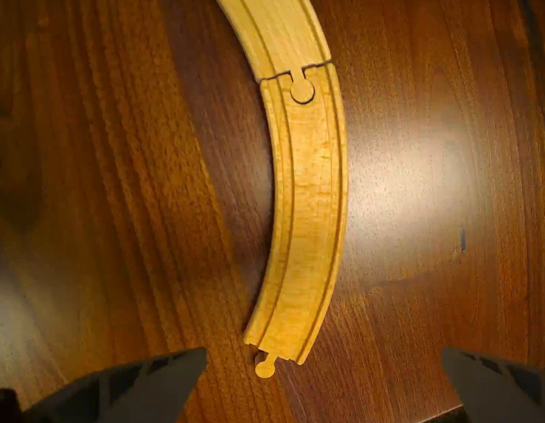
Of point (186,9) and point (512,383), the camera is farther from point (186,9).
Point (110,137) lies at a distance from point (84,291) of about 0.09 meters.
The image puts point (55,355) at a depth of 0.20 meters.
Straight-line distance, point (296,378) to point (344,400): 0.04 meters.
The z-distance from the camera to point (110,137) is 0.19 meters.
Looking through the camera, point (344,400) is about 0.21 meters away.
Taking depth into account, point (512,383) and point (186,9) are 0.21 meters apart.
